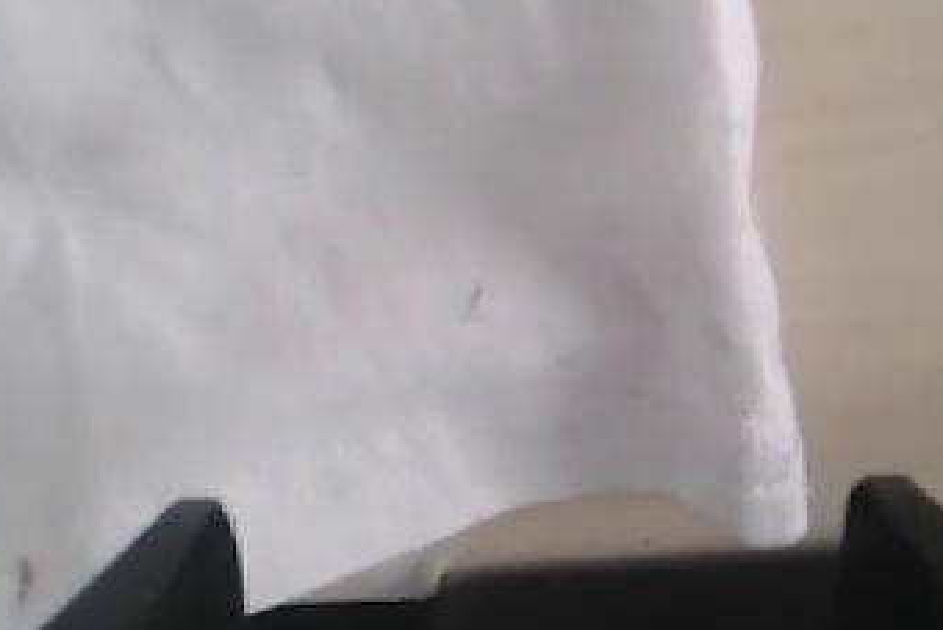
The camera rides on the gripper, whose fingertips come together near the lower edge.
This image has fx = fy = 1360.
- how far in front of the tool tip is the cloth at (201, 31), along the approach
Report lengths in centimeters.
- 5 centimeters
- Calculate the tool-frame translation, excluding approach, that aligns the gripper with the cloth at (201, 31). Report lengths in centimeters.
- left 4 centimeters; up 4 centimeters
